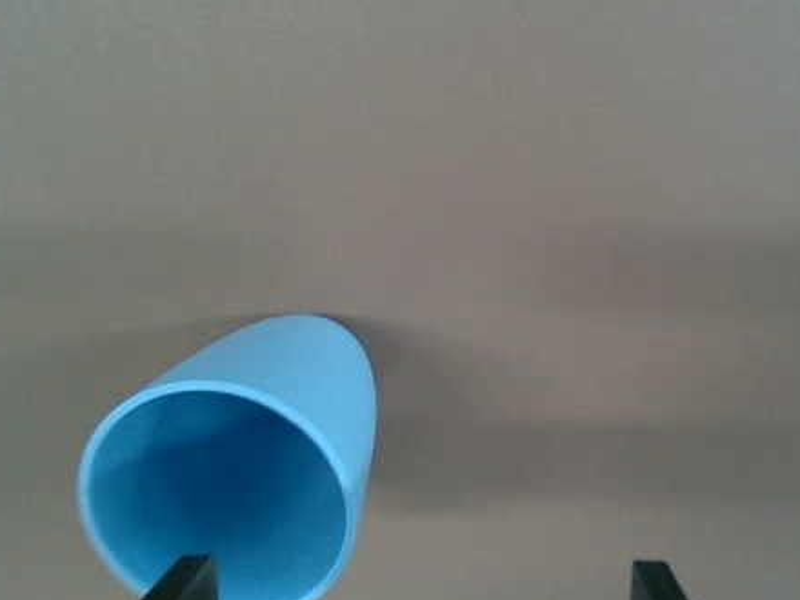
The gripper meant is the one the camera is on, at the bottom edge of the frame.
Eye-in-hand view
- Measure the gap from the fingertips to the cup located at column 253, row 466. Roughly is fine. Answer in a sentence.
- Measured at the fingertips, my distance to the cup located at column 253, row 466 is 12 centimetres.
